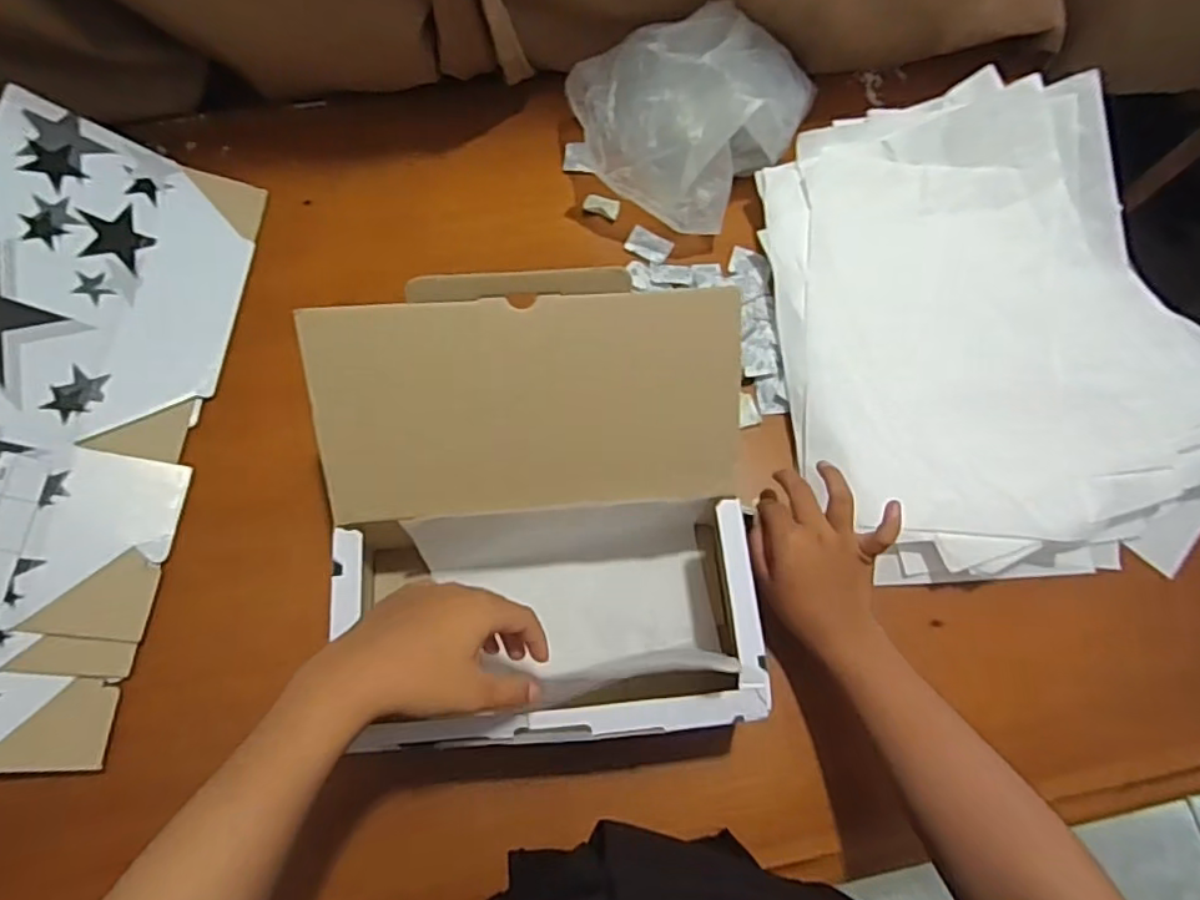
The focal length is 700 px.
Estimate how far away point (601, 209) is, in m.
0.68
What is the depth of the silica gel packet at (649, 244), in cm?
67.9
